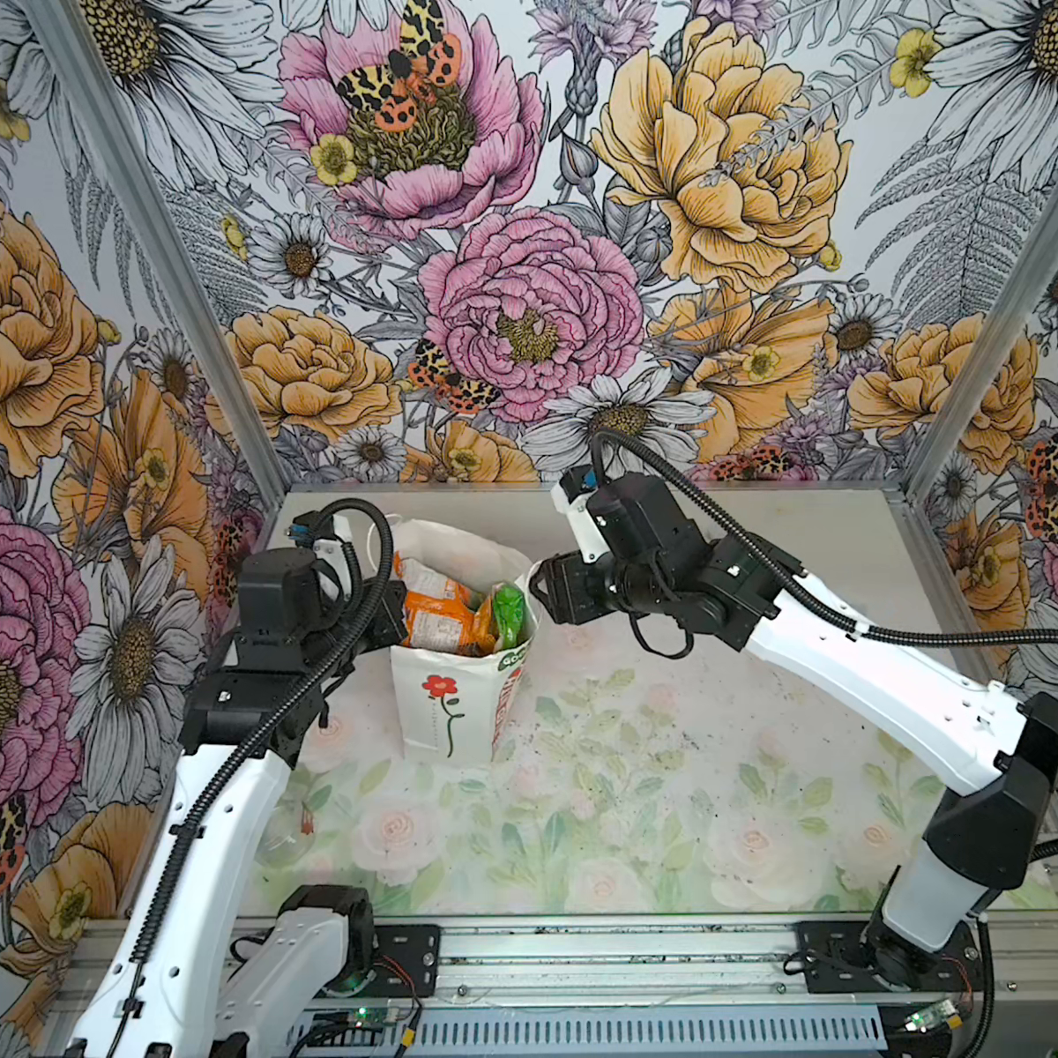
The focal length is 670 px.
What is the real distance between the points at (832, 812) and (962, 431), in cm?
69.5
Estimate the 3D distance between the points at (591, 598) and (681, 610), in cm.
14.4
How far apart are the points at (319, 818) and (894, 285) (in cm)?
108.6
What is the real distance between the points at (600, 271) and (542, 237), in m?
0.095
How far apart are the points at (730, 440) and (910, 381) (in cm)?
30.3
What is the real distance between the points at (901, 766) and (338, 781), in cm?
75.6
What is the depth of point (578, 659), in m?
1.017
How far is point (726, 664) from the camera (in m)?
1.004
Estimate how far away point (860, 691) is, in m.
0.477
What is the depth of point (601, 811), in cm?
86.6
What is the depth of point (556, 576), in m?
0.639
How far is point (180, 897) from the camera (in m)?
0.417
